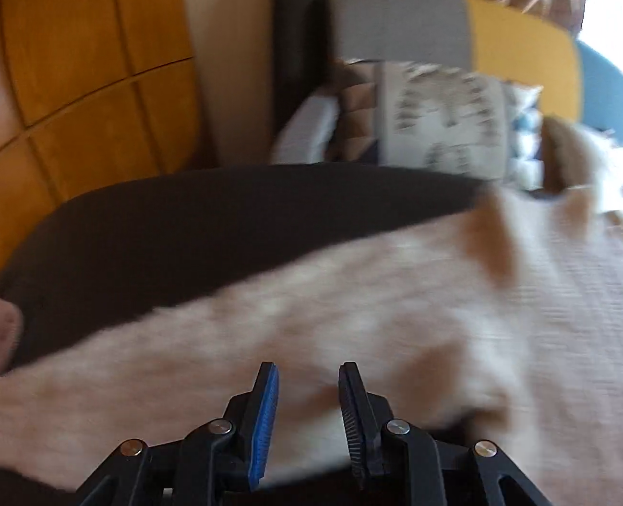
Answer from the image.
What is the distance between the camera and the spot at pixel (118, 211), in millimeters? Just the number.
321
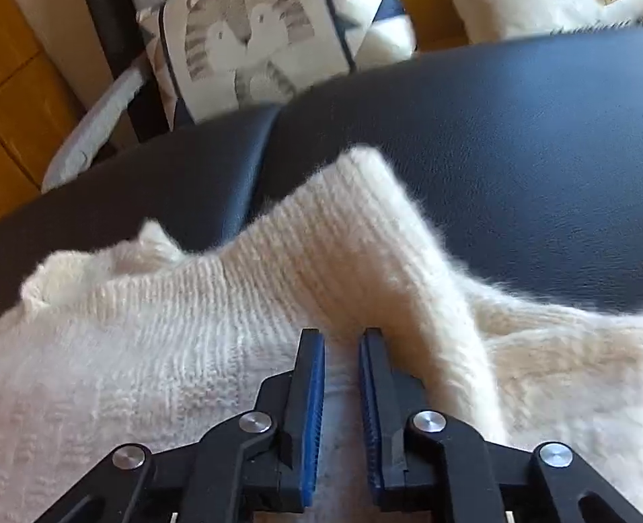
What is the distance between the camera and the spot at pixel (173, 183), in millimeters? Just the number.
299
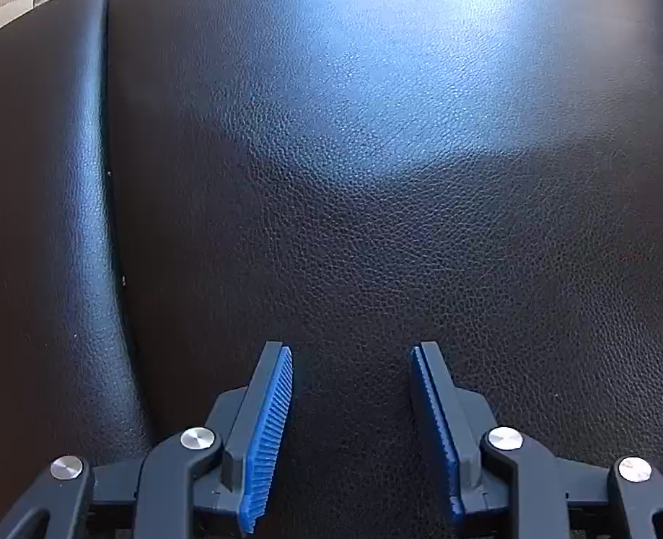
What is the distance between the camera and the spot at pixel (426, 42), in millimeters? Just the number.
200
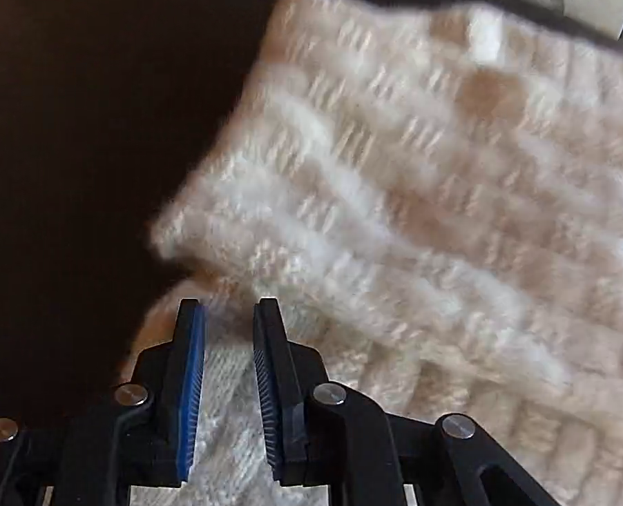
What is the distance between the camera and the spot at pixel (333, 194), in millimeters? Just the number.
129
